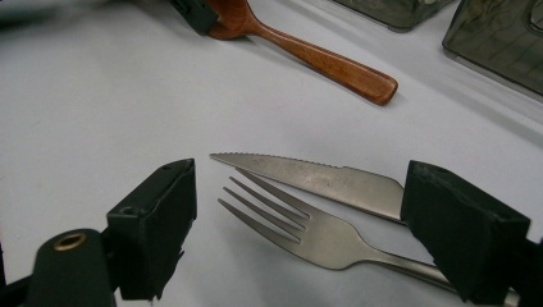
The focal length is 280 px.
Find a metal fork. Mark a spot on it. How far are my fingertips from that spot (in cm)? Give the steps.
Where the fingertips would meet: at (293, 169), depth ~ 11.2 cm
Metal fork: at (327, 242), depth ~ 12.0 cm
Forward = object depth - fingertip depth = 12.0 - 11.2 = 0.8 cm
Right of the fingertips ~ 1.5 cm
Down from the fingertips ~ 3.2 cm
Total distance = sqrt(forward**2 + right**2 + down**2) = sqrt(0.8**2 + 1.5**2 + 3.2**2) = 3.6 cm
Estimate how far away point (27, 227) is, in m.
0.14
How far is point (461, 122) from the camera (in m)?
0.15
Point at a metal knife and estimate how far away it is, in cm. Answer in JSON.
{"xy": [360, 188], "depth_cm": 13.2}
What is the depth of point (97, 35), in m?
0.25
